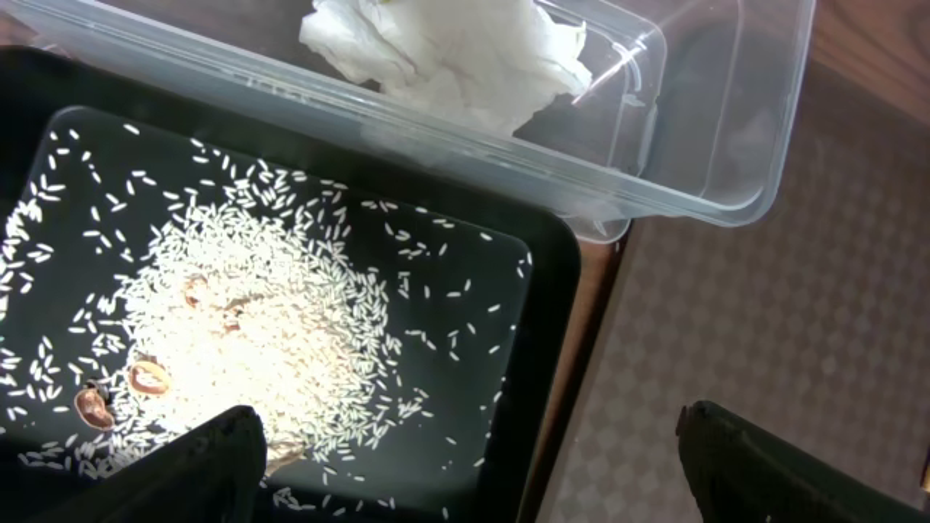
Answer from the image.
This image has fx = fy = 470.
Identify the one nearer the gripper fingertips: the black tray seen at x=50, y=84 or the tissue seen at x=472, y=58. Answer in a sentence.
Among the black tray seen at x=50, y=84 and the tissue seen at x=472, y=58, the end effector's fingertips are closer to the tissue.

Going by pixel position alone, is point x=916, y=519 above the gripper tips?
No.

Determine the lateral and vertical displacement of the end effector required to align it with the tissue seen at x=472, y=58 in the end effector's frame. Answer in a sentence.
Aligning the claw with the tissue seen at x=472, y=58 in the end effector's frame takes 0.003 m right and 0.060 m up.

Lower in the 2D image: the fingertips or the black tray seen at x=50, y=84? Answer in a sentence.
In the 2D image, the fingertips appear lower than the black tray seen at x=50, y=84.

